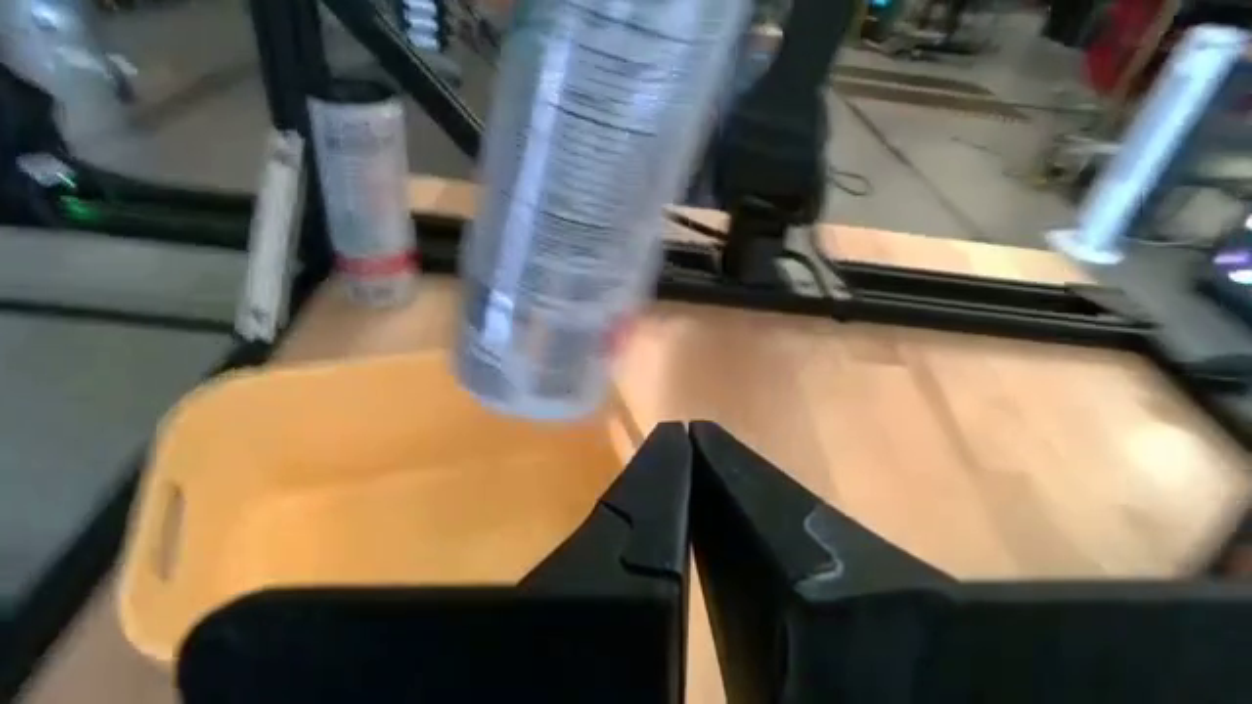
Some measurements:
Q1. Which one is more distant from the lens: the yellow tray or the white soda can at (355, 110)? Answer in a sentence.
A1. The white soda can is deeper.

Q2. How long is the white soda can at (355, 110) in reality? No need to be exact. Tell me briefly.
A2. 16 cm or so.

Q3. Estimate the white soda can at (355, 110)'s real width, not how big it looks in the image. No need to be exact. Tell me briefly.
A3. About 5 cm, judging by the image.

